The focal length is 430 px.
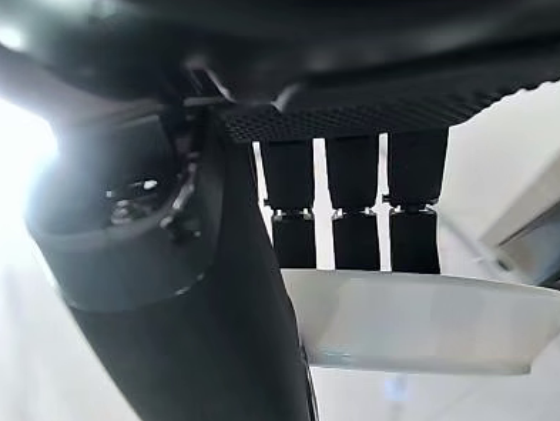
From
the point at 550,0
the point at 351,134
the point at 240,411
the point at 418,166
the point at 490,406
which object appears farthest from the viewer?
the point at 490,406

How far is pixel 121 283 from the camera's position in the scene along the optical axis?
5.9 centimetres

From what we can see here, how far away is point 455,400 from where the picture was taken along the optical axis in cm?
64.5

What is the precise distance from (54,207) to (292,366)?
4.8cm

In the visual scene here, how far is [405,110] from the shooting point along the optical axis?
89mm

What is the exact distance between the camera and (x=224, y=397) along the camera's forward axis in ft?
0.23

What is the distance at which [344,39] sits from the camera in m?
0.05

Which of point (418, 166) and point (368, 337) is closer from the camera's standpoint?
point (368, 337)

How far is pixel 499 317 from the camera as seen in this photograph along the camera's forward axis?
4.67 inches

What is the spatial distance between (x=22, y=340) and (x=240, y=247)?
1000mm

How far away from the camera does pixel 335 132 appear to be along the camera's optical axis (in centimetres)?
10.3

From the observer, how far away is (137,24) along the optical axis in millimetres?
48

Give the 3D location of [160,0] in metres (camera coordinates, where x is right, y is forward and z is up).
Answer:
(-0.012, 0.046, 0.021)

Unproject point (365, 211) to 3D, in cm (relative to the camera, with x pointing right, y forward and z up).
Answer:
(3.0, 15.1, -0.1)

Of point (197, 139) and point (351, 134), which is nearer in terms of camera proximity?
point (197, 139)

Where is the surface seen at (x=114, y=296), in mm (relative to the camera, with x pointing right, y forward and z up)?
(-23, 60, -12)

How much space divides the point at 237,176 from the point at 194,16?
25 mm

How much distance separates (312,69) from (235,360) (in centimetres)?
4.6

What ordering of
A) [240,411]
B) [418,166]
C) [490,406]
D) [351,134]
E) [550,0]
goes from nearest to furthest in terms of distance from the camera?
[550,0] → [240,411] → [351,134] → [418,166] → [490,406]

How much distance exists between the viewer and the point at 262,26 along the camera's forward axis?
0.05 m

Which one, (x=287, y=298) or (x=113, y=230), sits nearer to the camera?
(x=113, y=230)

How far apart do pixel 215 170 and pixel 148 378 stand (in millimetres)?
35
